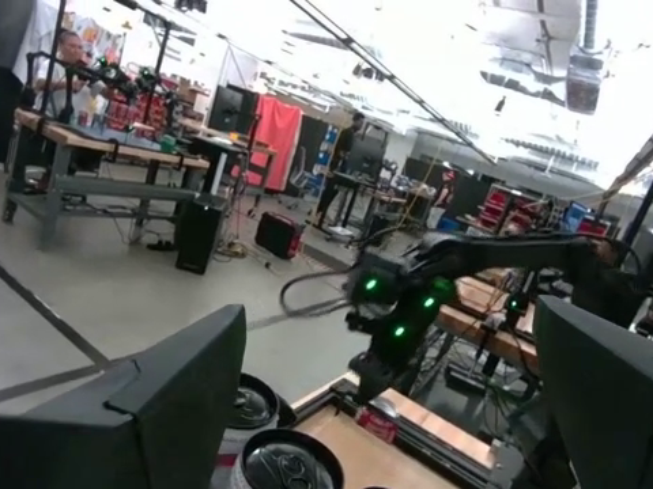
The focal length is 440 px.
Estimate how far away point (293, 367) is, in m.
2.64
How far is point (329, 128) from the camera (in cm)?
572.9
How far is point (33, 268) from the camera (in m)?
2.78
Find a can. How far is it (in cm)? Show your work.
Pixel: (286, 461)
Opposite edges: (238, 459), (336, 459)
Span in the image = 336 - 238 = 98 px
Physical span ≈ 5.2 cm
Distance = focal length · physical span / span in the image = 440 · 5.2 / 98 = 23.3 cm
